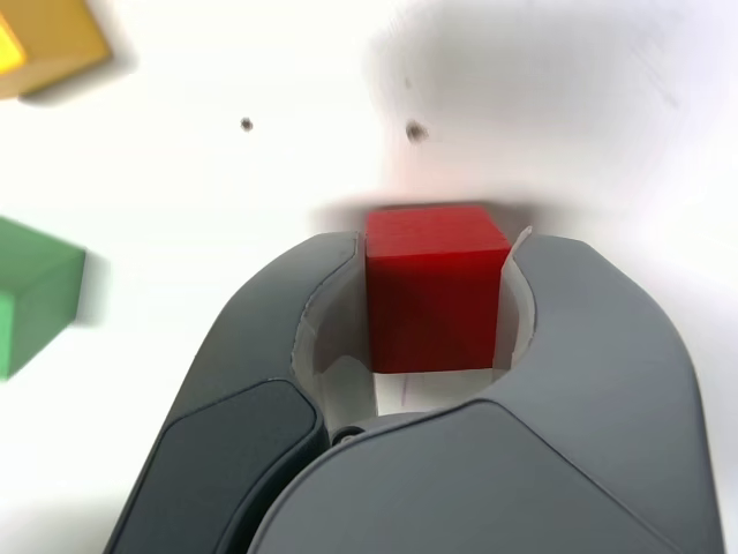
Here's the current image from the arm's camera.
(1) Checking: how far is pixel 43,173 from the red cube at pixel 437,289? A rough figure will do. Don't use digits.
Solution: fifteen centimetres
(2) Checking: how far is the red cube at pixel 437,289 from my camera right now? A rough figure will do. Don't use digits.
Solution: eleven centimetres
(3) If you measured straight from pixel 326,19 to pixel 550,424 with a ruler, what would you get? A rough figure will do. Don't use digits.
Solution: thirteen centimetres
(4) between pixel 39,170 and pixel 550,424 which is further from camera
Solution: pixel 39,170
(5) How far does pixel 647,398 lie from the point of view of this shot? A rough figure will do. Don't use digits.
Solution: six centimetres
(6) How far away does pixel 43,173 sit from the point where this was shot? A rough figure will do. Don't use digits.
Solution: sixteen centimetres
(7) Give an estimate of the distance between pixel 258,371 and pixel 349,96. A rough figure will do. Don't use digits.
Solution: eleven centimetres
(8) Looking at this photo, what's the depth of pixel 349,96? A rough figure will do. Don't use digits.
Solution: fifteen centimetres
